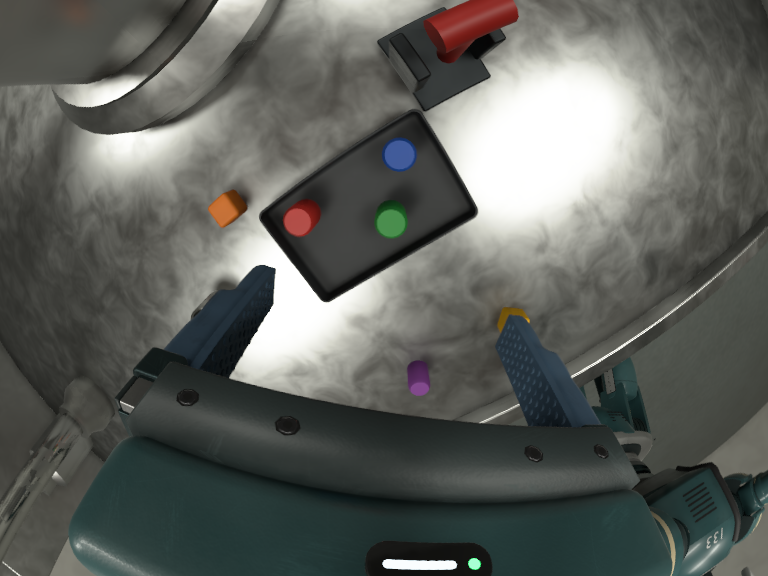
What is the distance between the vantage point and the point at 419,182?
1.207 feet

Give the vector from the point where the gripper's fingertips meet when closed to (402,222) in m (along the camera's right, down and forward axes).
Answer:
(0.016, -0.080, 0.193)

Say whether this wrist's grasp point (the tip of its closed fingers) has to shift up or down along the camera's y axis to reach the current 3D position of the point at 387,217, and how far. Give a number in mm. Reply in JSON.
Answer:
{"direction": "up", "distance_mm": 85}

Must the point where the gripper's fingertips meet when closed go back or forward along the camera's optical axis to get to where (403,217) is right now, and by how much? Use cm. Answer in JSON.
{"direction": "forward", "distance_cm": 19.1}

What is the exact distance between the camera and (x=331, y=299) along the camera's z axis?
1.336 ft

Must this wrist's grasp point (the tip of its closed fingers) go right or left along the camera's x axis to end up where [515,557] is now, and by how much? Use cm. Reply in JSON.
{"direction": "right", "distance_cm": 1.7}

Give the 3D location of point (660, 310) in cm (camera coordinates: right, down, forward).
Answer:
(46.5, 3.8, 41.9)

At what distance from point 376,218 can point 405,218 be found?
31mm

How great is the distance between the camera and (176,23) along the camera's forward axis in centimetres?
22.2

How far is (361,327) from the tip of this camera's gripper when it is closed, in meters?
0.310

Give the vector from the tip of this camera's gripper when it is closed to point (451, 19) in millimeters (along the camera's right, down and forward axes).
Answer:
(39, -179, 5)

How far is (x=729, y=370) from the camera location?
1.722 m

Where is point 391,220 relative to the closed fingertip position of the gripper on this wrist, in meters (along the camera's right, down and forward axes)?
(0.004, -0.082, 0.192)

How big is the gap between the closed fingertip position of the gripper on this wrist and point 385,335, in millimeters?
314

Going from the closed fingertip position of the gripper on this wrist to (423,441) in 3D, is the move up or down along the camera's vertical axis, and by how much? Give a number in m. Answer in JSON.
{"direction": "down", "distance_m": 0.019}

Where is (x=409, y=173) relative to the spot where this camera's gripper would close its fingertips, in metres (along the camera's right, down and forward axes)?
(0.025, -0.142, 0.211)

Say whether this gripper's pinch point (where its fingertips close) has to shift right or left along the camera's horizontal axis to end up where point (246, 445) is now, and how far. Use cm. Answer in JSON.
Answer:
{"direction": "left", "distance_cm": 2.7}

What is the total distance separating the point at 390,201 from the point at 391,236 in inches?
1.80

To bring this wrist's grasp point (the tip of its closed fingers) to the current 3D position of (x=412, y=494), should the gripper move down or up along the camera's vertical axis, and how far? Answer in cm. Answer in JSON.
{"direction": "down", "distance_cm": 2.4}

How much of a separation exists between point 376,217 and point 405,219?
31 millimetres
